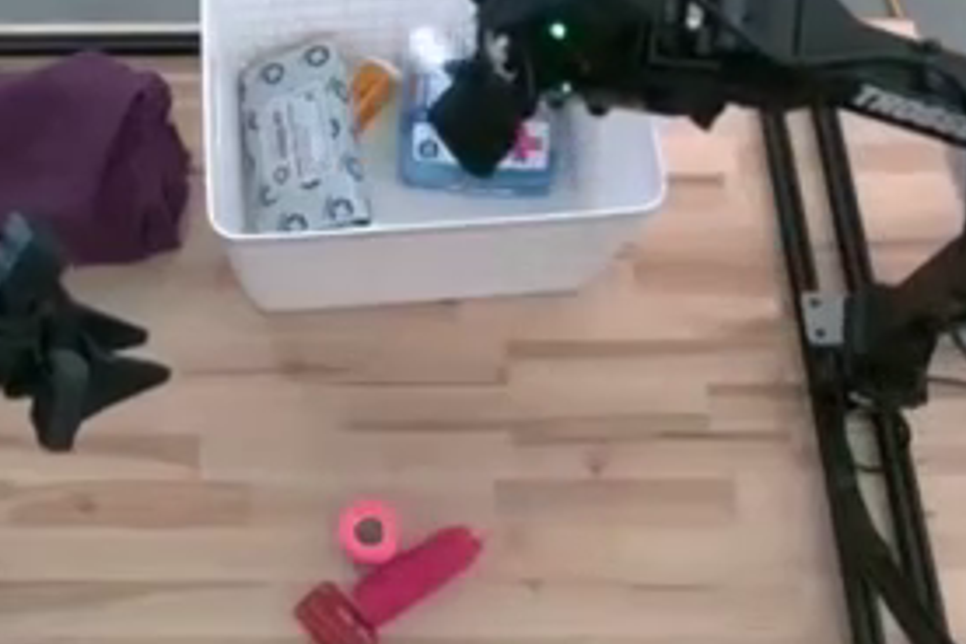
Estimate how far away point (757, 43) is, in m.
0.59
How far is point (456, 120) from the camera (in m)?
0.72
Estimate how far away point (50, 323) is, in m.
0.77
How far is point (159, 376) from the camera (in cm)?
74.8
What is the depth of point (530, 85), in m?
0.75
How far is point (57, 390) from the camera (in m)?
0.65
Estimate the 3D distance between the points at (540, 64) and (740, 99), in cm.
14.7
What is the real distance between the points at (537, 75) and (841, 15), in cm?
18.7
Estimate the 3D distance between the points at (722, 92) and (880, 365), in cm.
42.6
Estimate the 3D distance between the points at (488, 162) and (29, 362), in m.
0.32
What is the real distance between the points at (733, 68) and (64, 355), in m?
0.41
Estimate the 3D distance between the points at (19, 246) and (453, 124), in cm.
28.4
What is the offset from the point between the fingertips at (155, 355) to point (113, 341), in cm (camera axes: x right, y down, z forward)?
-3.1, -0.8, 1.2
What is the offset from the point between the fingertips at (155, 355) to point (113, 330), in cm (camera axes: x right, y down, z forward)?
-3.1, -1.6, 0.9
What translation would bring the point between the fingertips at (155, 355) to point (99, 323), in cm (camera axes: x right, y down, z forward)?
-4.0, -2.1, 0.5
